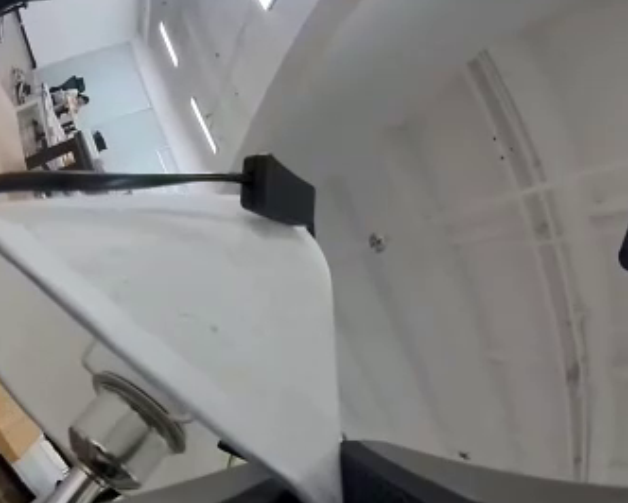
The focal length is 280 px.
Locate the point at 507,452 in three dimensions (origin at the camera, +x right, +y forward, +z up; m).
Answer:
(2.718, 2.845, -2.681)

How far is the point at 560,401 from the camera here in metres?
2.033

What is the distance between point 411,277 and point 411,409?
264.3 cm

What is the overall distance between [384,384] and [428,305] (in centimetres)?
220.1

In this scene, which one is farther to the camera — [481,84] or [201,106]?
[201,106]

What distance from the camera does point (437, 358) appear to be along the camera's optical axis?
3433 millimetres

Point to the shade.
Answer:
(180, 312)

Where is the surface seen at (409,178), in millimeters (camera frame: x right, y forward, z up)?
(950, 2809, 750)

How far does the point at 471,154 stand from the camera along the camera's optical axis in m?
2.164

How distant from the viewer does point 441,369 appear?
11.299 feet

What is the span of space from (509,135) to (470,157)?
0.442m

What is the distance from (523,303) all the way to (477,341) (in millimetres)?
820

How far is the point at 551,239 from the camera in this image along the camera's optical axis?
175.6 cm

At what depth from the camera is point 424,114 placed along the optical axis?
7.777 ft

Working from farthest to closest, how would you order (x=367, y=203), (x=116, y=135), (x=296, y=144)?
(x=116, y=135) → (x=367, y=203) → (x=296, y=144)

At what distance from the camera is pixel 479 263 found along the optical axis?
8.230 ft

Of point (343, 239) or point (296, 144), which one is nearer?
point (296, 144)

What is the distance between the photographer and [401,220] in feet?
10.135
